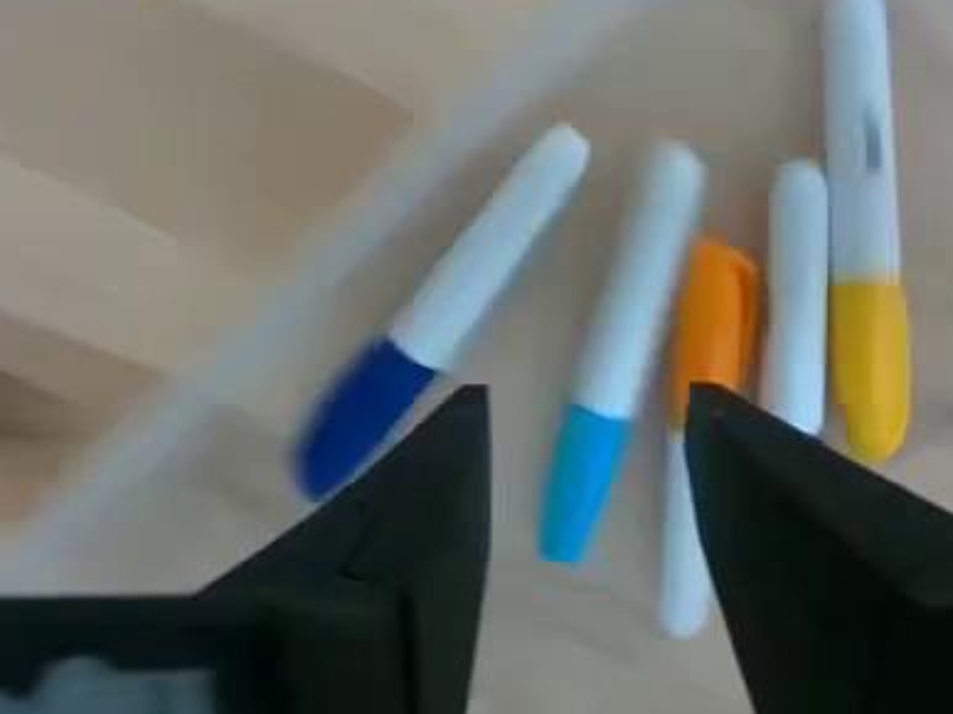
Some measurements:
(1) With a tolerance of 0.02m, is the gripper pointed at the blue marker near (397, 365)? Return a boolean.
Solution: false
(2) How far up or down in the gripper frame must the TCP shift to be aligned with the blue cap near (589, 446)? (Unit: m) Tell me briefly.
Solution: That's 0.028m down, gripper frame.
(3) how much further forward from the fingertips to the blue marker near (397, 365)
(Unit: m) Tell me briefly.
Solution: 0.043m more.
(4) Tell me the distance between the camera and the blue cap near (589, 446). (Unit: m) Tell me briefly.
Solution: Roughly 0.158m.
